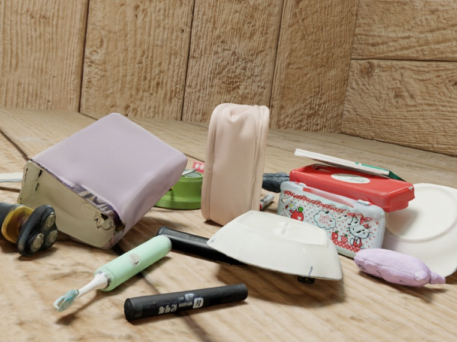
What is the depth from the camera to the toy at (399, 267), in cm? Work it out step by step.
Edges: (354, 256), (445, 280)
Actual size parallel to the image plane ≈ 11.8 cm
Size in the image = sqrt((445 - 354)^2 + (280 - 256)^2) = 94 px
Focal length ≈ 550 px
Distance from the camera = focal length * actual size / size in the image = 550 * 11.8 / 94 = 69.0 cm
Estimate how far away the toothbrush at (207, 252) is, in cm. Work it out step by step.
Edges: (170, 240), (315, 279)
Actual size parallel to the image plane ≈ 18.6 cm
Size in the image = sqrt((315 - 170)^2 + (279 - 240)^2) = 150 px
Distance from the camera = focal length * actual size / size in the image = 550 * 18.6 / 150 = 68.2 cm
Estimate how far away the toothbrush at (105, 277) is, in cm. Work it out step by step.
Edges: (56, 310), (169, 239)
Actual size parallel to the image plane ≈ 14.0 cm
Size in the image = sqrt((169 - 56)^2 + (310 - 239)^2) = 133 px
Distance from the camera = focal length * actual size / size in the image = 550 * 14.0 / 133 = 57.9 cm
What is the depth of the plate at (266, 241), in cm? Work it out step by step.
Edges: (208, 239), (342, 270)
Actual size parallel to the image plane ≈ 17.4 cm
Size in the image = sqrt((342 - 208)^2 + (270 - 239)^2) = 138 px
Distance from the camera = focal length * actual size / size in the image = 550 * 17.4 / 138 = 69.3 cm
